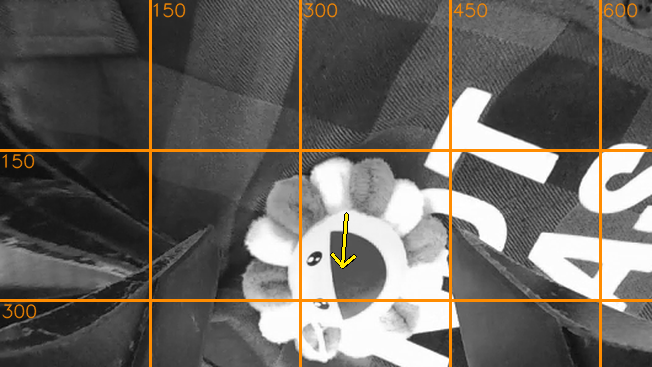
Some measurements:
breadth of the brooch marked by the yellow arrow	6.6 centimeters
